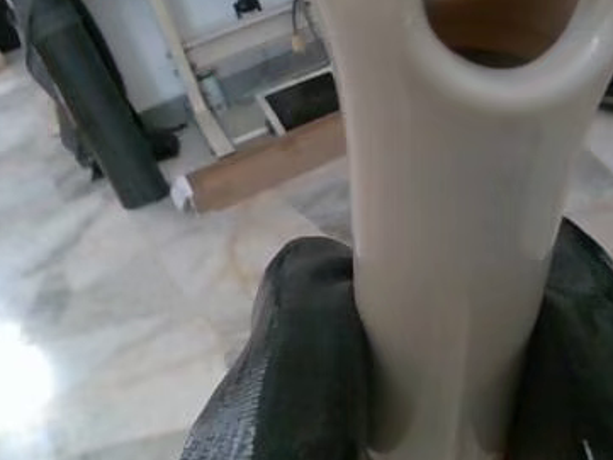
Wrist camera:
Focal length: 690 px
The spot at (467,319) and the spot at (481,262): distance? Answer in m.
0.009 m

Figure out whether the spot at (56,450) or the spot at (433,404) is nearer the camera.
the spot at (433,404)

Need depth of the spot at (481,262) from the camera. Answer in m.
0.065 m

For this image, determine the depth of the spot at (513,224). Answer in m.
0.065 m

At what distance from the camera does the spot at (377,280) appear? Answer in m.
0.070 m

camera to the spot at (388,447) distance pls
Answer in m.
0.086 m

